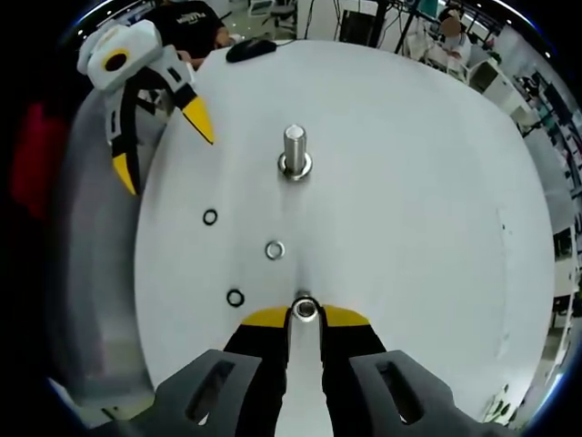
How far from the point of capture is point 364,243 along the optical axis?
0.624 feet

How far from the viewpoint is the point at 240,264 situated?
0.184 meters

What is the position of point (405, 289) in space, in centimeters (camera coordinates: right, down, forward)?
(11.6, 7.2, 17.7)

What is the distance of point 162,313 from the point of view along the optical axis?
0.549ft

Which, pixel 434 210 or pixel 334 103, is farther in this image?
pixel 334 103

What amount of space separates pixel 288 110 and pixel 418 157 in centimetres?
19.2

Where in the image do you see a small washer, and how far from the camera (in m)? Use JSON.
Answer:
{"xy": [305, 309], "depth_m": 0.129}

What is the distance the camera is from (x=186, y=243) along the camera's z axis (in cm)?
18.9

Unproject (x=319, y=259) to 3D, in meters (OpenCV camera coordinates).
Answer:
(0.022, 0.035, 0.186)

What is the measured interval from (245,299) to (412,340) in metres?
0.190

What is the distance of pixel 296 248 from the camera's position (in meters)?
0.189

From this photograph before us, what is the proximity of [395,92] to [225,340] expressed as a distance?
44.6 centimetres

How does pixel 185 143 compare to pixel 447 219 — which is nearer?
pixel 447 219

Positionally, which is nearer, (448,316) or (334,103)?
(448,316)

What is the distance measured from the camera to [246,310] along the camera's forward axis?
0.565ft

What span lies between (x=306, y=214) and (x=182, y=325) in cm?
18.6

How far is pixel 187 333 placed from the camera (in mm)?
163

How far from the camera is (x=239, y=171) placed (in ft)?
0.688
